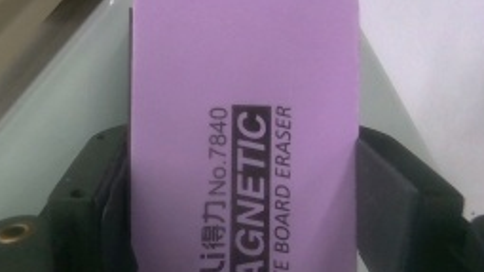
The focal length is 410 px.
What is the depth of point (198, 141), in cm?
8.7
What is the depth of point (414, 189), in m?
0.07
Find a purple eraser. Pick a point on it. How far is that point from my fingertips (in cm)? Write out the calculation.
Where the fingertips would meet: pixel (232, 156), depth ≈ 11.4 cm
Purple eraser: pixel (245, 92), depth ≈ 8.8 cm
Ahead = object depth − fingertip depth = 8.8 − 11.4 = -2.6 cm
Right of the fingertips ≈ 0.1 cm
Down from the fingertips ≈ -1.5 cm
Straight-line distance = √(ahead² + right² + down²) = √((-2.6)² + 0.1² + (-1.5)²) = 3.0 cm
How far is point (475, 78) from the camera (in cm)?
36.9
